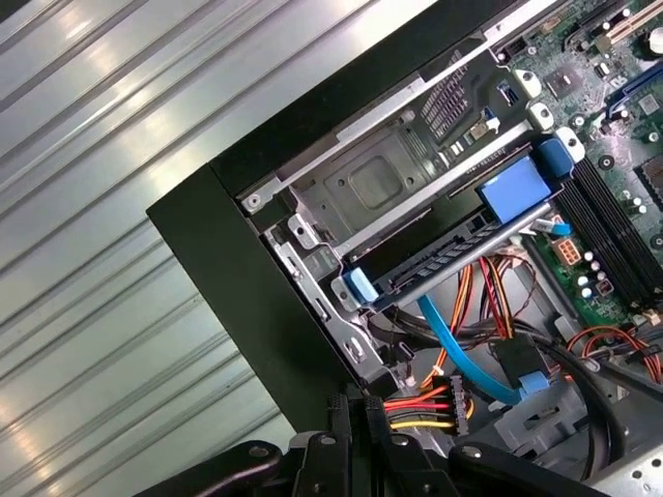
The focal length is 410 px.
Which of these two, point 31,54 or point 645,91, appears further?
point 31,54

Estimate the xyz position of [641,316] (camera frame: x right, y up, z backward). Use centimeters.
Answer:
(23.8, -4.8, -31.1)

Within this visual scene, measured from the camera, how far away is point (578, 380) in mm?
272

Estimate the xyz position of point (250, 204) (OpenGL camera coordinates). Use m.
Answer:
(-0.036, 0.022, -0.182)

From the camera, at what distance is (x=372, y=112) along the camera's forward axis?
17.8 centimetres

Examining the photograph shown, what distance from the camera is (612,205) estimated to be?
0.31 metres

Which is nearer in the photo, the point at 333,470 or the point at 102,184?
the point at 333,470

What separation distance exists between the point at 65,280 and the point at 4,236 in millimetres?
68

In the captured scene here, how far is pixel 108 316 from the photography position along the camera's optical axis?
36.3 cm

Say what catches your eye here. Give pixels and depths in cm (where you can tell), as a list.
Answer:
- disk [440,259]: 19.8 cm
- drive cage [364,185]: 34.3 cm
- blue data cable [456,348]

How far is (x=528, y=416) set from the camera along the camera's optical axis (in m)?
0.29

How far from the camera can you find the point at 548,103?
0.32 metres

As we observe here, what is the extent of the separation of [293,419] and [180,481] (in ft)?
0.32

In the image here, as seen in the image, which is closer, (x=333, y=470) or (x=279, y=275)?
(x=333, y=470)

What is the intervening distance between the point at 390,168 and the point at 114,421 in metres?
0.33

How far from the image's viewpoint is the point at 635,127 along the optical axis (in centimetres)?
31.7

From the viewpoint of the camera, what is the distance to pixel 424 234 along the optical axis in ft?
0.64

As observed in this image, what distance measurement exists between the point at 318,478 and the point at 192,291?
296mm
